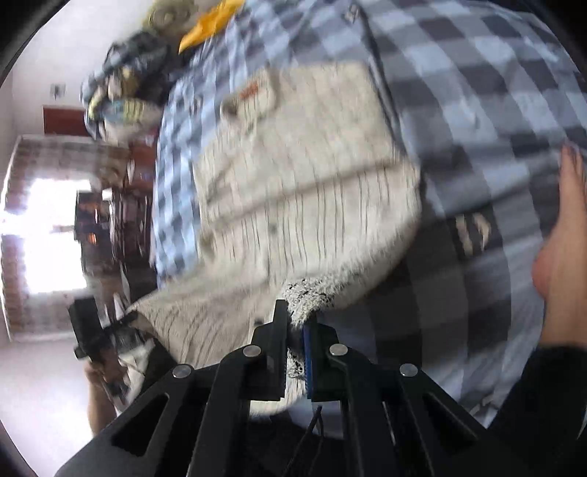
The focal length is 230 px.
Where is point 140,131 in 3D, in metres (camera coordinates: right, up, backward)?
(-1.157, 0.908, -1.251)

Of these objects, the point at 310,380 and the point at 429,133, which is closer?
the point at 310,380

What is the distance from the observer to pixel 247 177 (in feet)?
1.111

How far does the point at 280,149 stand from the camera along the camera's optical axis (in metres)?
0.299

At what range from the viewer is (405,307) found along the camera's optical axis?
21.3cm

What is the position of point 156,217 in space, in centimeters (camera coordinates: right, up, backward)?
(-43.8, 10.9, -62.6)

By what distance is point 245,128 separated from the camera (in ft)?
1.141

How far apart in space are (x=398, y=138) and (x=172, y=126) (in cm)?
69.1

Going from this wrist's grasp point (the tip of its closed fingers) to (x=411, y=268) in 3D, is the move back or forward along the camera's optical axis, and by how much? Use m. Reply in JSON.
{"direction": "forward", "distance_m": 0.080}

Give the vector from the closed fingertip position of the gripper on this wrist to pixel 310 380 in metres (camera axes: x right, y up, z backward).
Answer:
(0.005, -0.008, 0.060)

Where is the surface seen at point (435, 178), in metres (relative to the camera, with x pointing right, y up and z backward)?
(0.141, 0.072, -0.184)

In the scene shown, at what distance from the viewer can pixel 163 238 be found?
1.913ft

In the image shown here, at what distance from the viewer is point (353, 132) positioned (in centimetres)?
23.1

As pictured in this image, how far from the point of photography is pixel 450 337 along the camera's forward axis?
0.593 ft

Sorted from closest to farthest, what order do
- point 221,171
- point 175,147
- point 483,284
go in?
point 483,284, point 221,171, point 175,147

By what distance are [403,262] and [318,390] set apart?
18.6cm

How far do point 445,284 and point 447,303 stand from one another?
0.065ft

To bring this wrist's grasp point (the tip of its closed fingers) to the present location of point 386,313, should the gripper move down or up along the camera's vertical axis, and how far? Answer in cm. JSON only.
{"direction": "down", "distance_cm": 3.2}

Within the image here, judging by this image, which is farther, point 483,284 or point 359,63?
point 359,63

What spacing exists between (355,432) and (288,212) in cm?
26.7

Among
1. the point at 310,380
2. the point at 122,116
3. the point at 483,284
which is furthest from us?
the point at 122,116

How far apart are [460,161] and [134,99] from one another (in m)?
1.820

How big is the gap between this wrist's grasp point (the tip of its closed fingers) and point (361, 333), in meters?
0.149

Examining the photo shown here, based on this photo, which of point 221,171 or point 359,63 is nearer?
point 359,63

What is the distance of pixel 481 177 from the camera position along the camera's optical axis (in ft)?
0.505

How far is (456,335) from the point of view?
0.579 feet

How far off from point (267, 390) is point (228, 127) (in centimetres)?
44.4
